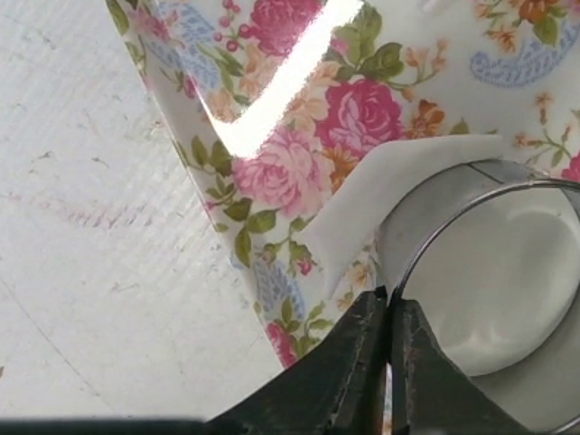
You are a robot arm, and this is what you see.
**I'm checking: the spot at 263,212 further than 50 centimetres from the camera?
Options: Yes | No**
No

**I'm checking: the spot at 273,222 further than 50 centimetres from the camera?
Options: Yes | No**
No

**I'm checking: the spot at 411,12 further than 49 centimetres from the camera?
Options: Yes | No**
No

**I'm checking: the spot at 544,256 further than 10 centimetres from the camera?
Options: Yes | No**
Yes

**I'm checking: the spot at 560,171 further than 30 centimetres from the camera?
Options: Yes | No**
No

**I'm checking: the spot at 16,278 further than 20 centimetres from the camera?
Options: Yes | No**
Yes

